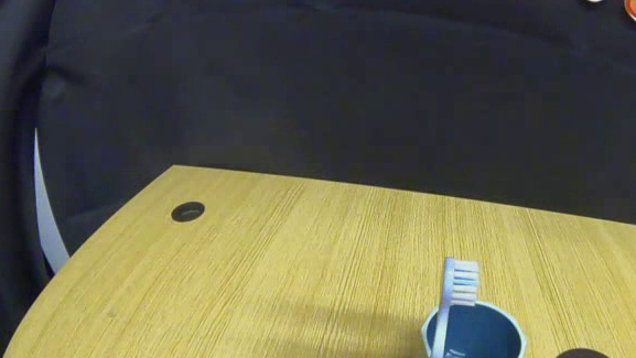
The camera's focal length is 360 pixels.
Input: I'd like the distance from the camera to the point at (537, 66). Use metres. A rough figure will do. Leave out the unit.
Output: 0.40
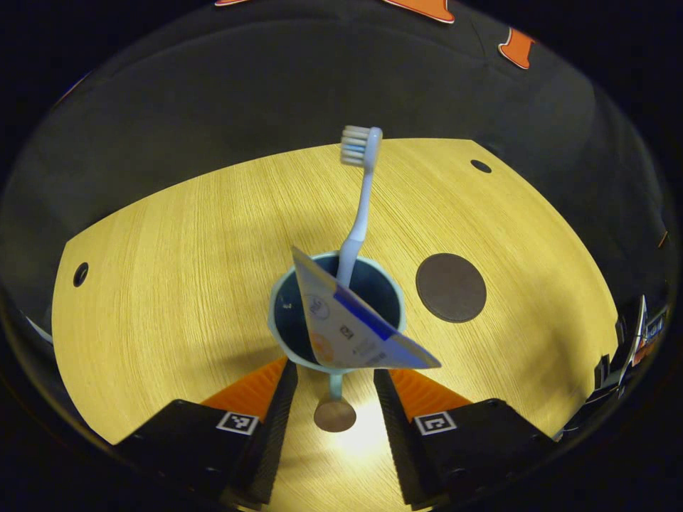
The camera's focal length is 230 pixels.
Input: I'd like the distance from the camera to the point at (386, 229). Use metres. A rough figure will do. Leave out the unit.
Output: 0.28
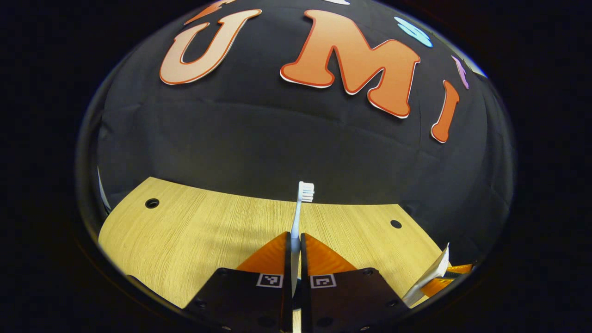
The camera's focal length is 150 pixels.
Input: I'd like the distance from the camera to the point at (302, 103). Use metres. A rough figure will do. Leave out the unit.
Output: 0.33
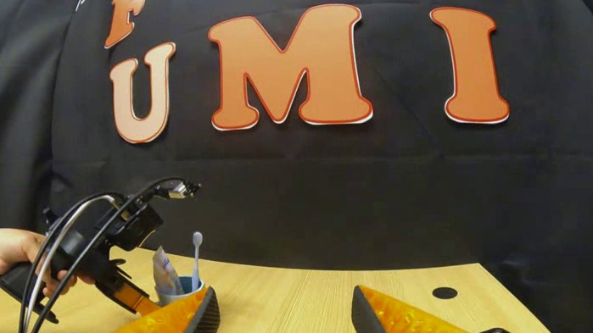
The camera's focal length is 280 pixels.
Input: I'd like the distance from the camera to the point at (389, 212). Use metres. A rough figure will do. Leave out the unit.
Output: 0.59
